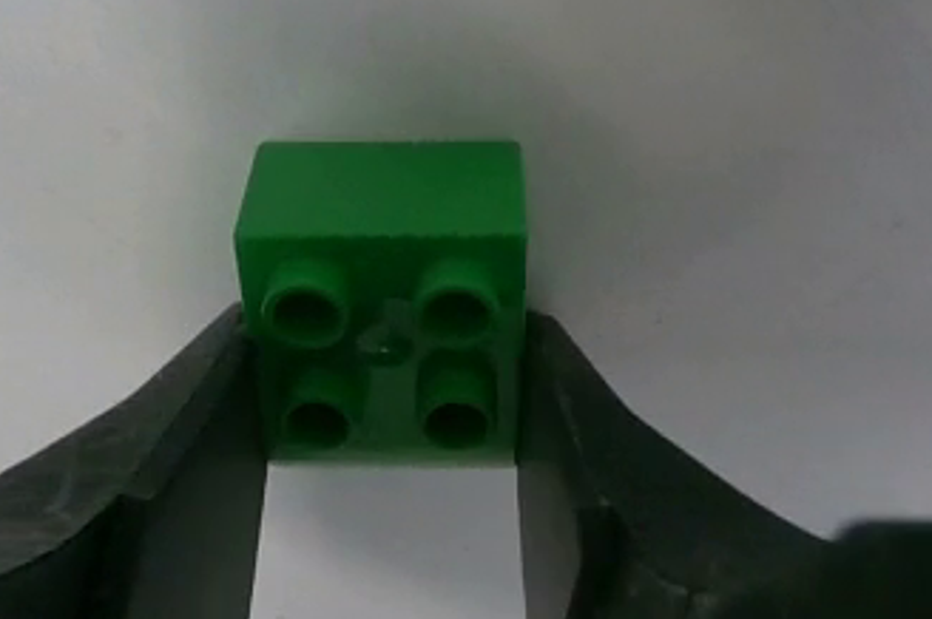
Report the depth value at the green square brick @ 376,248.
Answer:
0.119 m
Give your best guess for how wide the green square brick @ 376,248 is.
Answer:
0.031 m
